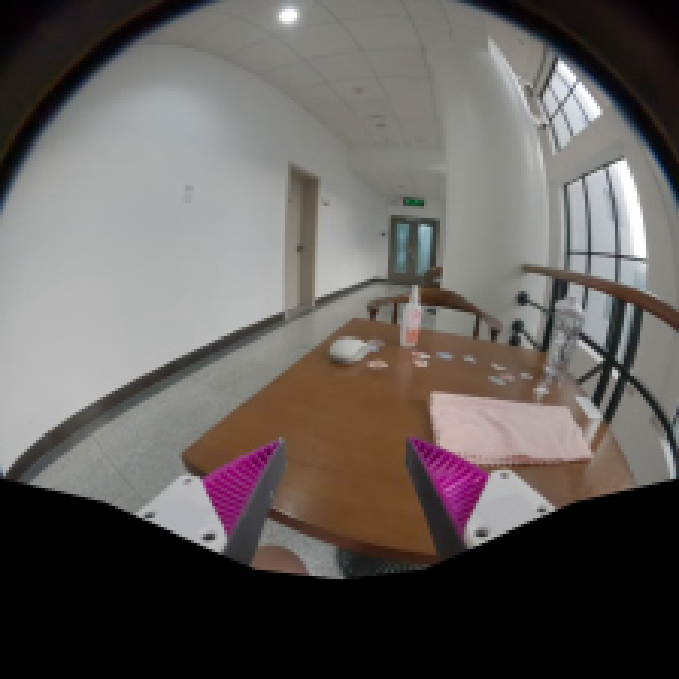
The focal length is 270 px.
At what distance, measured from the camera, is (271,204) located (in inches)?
108.64

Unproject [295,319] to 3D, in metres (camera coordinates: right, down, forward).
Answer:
(-0.603, -0.257, 3.566)

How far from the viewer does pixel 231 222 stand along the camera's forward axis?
2236 mm

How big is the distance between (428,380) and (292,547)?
796mm

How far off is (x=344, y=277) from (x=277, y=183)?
286.5 cm

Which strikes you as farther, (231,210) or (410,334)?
(231,210)

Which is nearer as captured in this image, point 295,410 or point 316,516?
point 316,516

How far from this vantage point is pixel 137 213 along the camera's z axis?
1.252m

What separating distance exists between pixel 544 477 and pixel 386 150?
588.9 centimetres

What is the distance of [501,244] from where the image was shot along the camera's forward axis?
1.406 m

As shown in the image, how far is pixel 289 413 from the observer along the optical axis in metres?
0.376

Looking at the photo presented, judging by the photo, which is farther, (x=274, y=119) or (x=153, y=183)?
(x=274, y=119)

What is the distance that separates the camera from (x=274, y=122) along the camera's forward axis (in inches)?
91.70

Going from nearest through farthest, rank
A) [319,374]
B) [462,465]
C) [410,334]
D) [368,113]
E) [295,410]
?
[462,465]
[295,410]
[319,374]
[410,334]
[368,113]

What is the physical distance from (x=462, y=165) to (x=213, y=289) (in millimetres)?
2323

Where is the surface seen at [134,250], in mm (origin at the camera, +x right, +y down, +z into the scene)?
(-1409, -609, 1322)

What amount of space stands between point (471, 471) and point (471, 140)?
85.21 inches

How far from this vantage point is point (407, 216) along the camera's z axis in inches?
277.05

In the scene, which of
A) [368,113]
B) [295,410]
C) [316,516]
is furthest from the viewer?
[368,113]

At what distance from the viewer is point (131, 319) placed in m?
1.408

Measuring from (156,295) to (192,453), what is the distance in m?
1.828

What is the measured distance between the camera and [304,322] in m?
3.483

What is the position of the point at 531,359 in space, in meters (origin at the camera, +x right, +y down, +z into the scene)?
(0.557, 0.059, 0.619)
